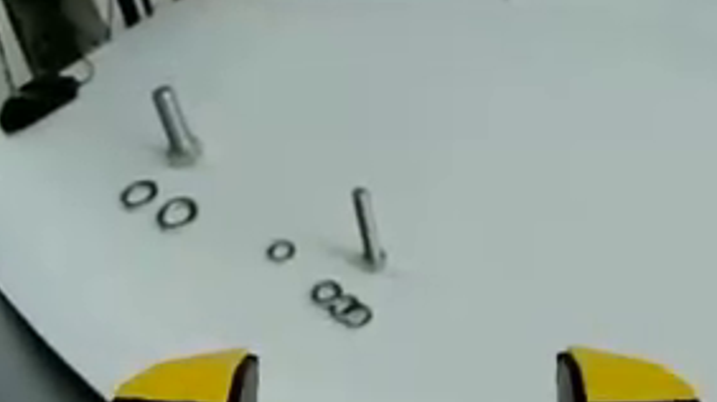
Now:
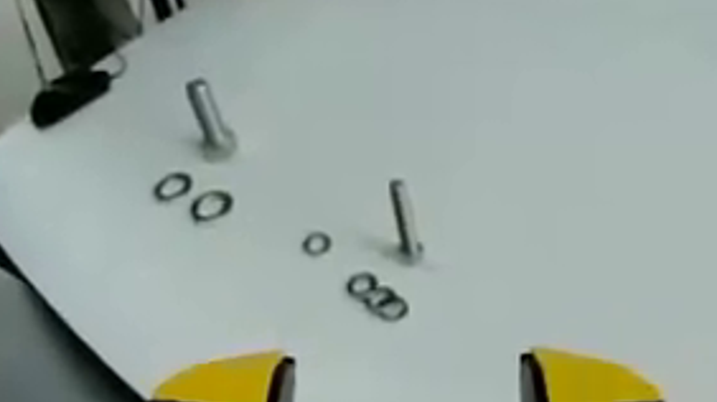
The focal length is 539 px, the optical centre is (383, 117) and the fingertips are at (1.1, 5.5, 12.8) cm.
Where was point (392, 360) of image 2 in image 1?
[357, 366]
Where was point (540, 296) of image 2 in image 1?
[505, 303]
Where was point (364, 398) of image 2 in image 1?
out of view
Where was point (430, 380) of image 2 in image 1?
[395, 386]
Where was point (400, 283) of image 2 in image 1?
[364, 291]
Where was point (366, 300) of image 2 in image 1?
[330, 308]
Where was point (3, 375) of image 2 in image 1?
out of view
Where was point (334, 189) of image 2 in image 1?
[299, 197]
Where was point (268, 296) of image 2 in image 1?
[231, 303]
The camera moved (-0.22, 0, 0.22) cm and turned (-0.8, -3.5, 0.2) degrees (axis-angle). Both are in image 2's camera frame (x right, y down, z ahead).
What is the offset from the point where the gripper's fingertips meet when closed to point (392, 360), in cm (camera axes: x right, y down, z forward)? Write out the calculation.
Match in image 1: (357, 366)
Lens distortion: too large to triangulate
Depth by eye ≈ 26.7 cm
Right of the camera ≈ 0.5 cm
Down from the camera ≈ 13.0 cm
From the fingertips = (right, down, depth) - fingertips = (0.5, 13.0, 26.7) - (1.1, 5.5, 12.8) = (-0.6, 7.5, 13.9) cm
Would the fingertips close on that exact spot? no
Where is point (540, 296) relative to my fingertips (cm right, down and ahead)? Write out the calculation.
Match in image 1: (505, 303)
Lens distortion: too large to triangulate
Depth by eye ≈ 28.5 cm
Right of the camera ≈ 8.9 cm
Down from the camera ≈ 10.2 cm
From the fingertips = (right, down, depth) - fingertips = (8.9, 10.2, 28.5) - (1.1, 5.5, 12.8) = (7.8, 4.7, 15.7) cm
Would the fingertips close on that exact spot? no
